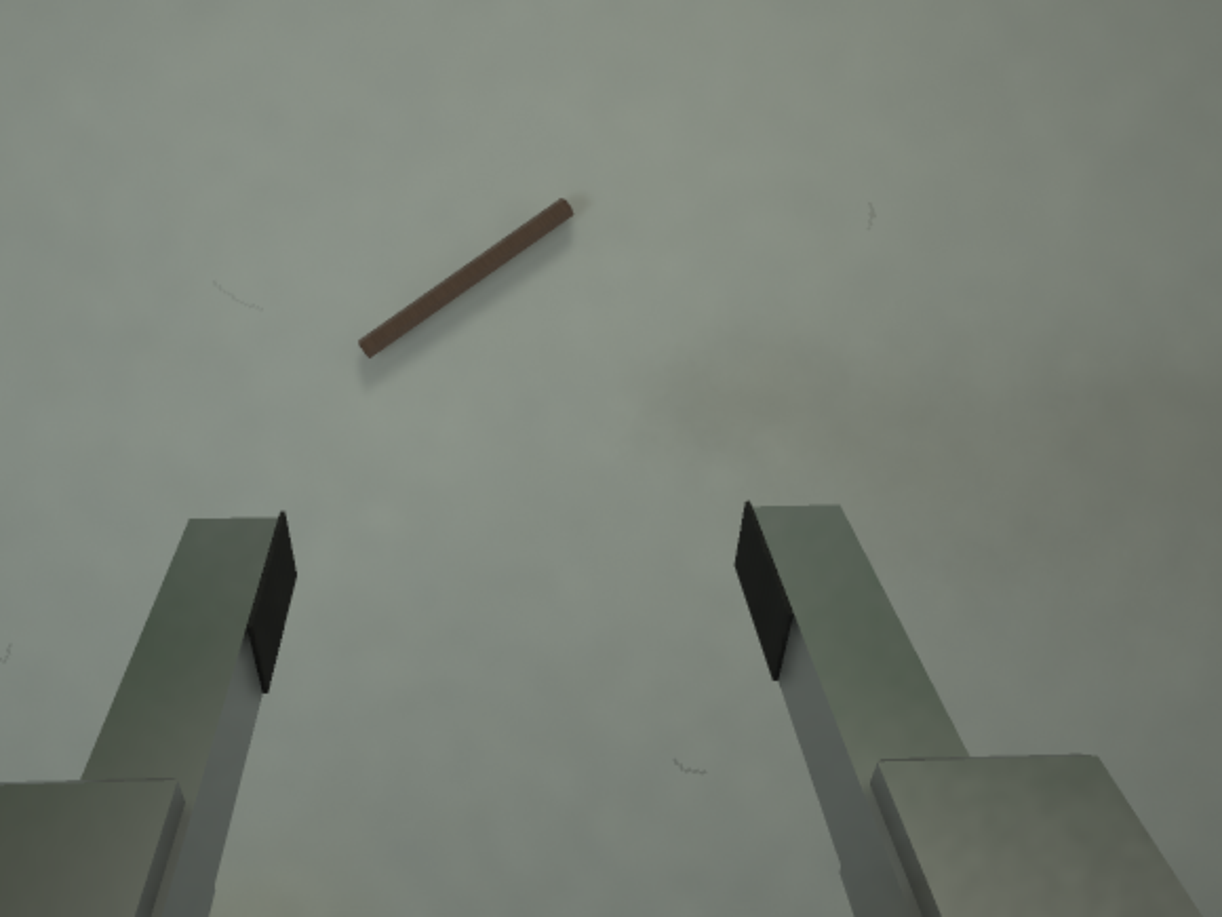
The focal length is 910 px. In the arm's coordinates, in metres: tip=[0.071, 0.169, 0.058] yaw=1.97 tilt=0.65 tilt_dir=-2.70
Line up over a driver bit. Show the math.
Driver bit: pixel (466, 277)
Where the gripper would land, going straight down: (518, 516)
Gap right in the picture ≈ -0.010 m
Gap up in the picture ≈ 0.053 m
Picture right, in the arm's axes = (cos(yaw), sin(yaw)) = (cos(1.97), sin(1.97)) = (-0.389, 0.921)
Picture up, in the arm's axes = (-sin(yaw), cos(yaw)) = (-0.921, -0.389)
Move = gap right * picture right + gap up * picture up = -0.010 * (-0.389, 0.921) + 0.053 * (-0.921, -0.389) = (-0.045, -0.030) m
New position = tip + move = (0.071, 0.169) + (-0.045, -0.030) = (0.026, 0.139) m
Distance to move = sqrt((-0.045)^2 + (-0.030)^2) = 0.054 m
Already lined up (within 0.02 m)? 0.054 >= 0.02, so no
